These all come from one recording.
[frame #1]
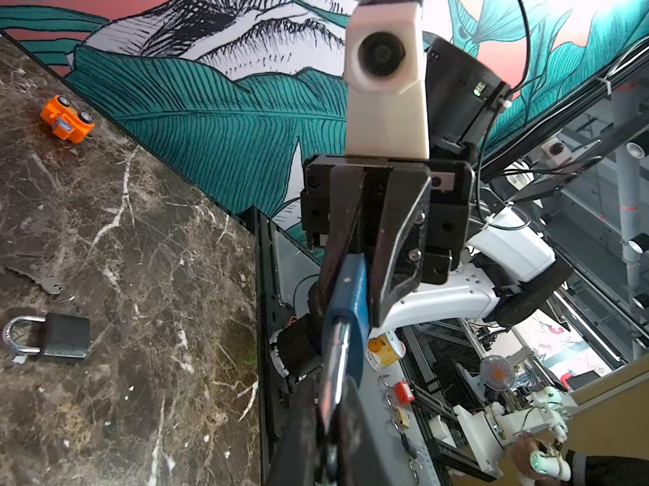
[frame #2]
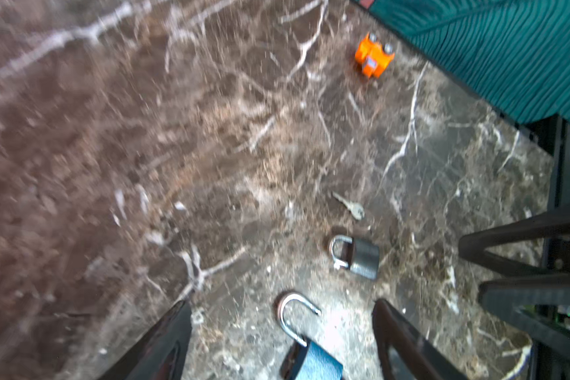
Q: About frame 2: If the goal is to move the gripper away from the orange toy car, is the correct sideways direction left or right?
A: left
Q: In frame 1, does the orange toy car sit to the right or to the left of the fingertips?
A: left
